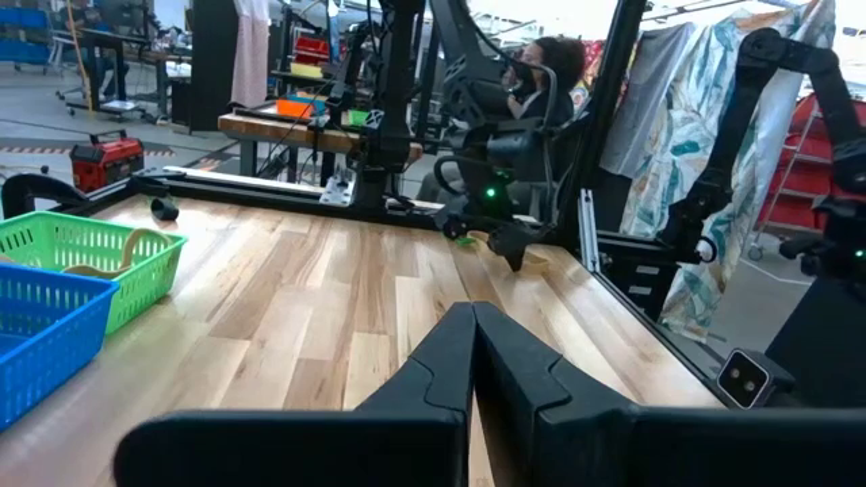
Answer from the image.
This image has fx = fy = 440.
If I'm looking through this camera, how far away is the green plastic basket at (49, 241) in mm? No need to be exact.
As far as I can tell, the green plastic basket at (49, 241) is 432 millimeters from the camera.
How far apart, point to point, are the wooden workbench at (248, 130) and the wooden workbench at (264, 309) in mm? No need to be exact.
From the wooden workbench at (248, 130) to the wooden workbench at (264, 309) it is 1458 millimeters.
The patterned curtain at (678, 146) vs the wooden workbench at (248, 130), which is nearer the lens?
Depth-wise, of the patterned curtain at (678, 146) and the wooden workbench at (248, 130), the nearer is the wooden workbench.
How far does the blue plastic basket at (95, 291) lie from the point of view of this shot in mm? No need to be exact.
The blue plastic basket at (95, 291) is at a depth of 327 millimeters.
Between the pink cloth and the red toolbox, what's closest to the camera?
Measured from the camera, the closer of the pink cloth and the red toolbox is the red toolbox.
